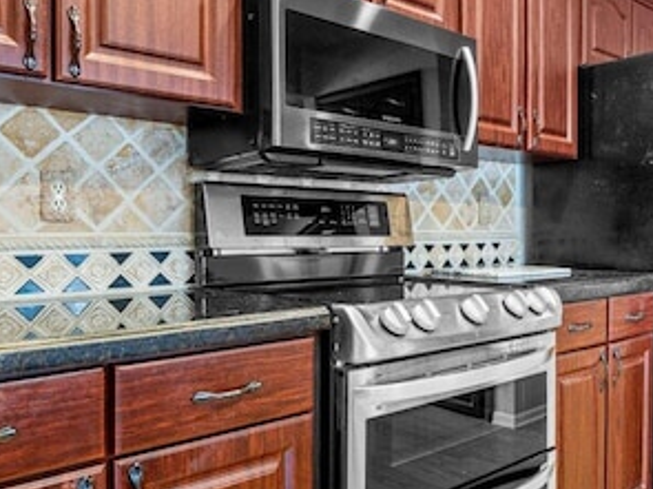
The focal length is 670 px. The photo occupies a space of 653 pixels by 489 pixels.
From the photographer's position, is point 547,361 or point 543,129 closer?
point 547,361

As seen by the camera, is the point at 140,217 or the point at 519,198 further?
the point at 519,198

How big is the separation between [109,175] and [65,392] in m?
0.81

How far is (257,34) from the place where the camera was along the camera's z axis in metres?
1.65

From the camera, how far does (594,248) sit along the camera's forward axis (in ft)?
8.80

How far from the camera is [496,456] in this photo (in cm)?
177

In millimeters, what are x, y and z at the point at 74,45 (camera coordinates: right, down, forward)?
(-516, -417, 1448)

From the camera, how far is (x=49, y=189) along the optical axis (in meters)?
1.73

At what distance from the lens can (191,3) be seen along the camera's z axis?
1596 mm

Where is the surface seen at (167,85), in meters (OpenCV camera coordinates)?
(-0.36, -0.37, 1.58)

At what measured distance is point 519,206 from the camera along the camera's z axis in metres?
2.96

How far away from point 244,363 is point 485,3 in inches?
63.2

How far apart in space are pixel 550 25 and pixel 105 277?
1.88m

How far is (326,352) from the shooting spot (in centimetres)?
149

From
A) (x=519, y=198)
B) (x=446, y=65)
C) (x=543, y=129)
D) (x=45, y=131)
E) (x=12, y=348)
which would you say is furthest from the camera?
(x=519, y=198)

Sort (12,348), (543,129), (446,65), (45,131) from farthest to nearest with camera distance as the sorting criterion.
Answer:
(543,129) → (446,65) → (45,131) → (12,348)

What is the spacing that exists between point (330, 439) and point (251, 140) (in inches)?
29.3

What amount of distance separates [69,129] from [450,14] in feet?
4.02

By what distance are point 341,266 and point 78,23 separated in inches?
42.8

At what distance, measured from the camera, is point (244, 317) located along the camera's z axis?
1369 mm

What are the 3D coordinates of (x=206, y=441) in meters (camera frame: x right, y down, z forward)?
(-0.22, 0.37, 1.31)

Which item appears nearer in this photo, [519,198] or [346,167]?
[346,167]

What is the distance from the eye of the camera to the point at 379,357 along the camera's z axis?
1485 mm
